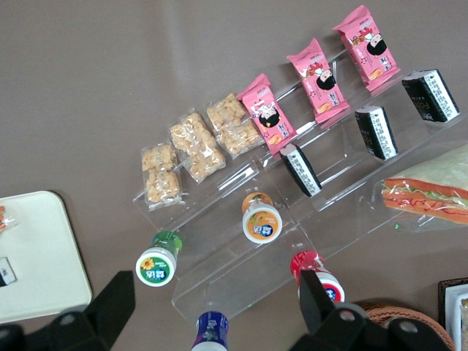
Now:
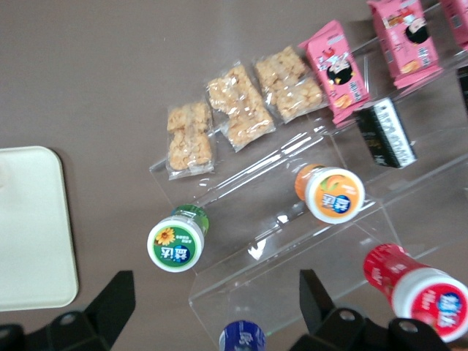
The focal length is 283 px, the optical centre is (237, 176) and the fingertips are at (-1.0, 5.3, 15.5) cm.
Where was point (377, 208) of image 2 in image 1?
[296, 226]
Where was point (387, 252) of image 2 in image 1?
[302, 258]
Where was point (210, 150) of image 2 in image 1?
[178, 183]
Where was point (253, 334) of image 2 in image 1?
[217, 320]
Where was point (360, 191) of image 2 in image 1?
[278, 221]
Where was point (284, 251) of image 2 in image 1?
[234, 261]
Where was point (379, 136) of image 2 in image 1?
[294, 174]
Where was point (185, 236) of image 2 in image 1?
[161, 262]
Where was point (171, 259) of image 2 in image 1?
[154, 278]
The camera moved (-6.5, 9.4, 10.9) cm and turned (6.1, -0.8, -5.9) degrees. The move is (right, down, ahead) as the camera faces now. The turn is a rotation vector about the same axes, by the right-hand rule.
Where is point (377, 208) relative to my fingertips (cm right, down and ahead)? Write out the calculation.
In image 1: (296, 226)
Lens distortion: small
Corrected for the turn = (296, 226) rotated by (-6.1, 0.8, 5.9) degrees = (295, 264)
Disparity in x = 295 − 377 = -82 px
Pixels from centre = 295 − 237 = 58 px
Depth = (focal length × move right − pixels from centre × move ahead) / disparity = (283 × (-6.5) − 58 × 10.9) / (-82) = (-1839.5 − 632.2) / (-82) = -2471.7 / (-82) = 30.1 cm
Right of the camera ≈ 15.1 cm
Down from the camera ≈ 3.4 cm
From the fingertips = (right, down, depth) − fingertips = (15.1, 3.4, 30.1) − (-1.0, 5.3, 15.5) = (16.1, -1.9, 14.6) cm
Is that point where the fingertips would close? no
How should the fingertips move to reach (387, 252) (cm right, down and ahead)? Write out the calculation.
In image 1: (302, 258)
Lens distortion: small
Corrected for the turn = (302, 258) rotated by (-6.1, 0.8, 5.9) degrees = (298, 299)
Disparity in x = 298 − 387 = -89 px
Pixels from centre = 298 − 237 = 61 px
Depth = (focal length × move right − pixels from centre × move ahead) / disparity = (283 × (-6.5) − 61 × 10.9) / (-89) = (-1839.5 − 664.9) / (-89) = -2504.4 / (-89) = 28.1 cm
Right of the camera ≈ 15.1 cm
Down from the camera ≈ 7.7 cm
From the fingertips = (right, down, depth) − fingertips = (15.1, 7.7, 28.1) − (-1.0, 5.3, 15.5) = (16.1, 2.4, 12.6) cm
Is that point where the fingertips would close? no
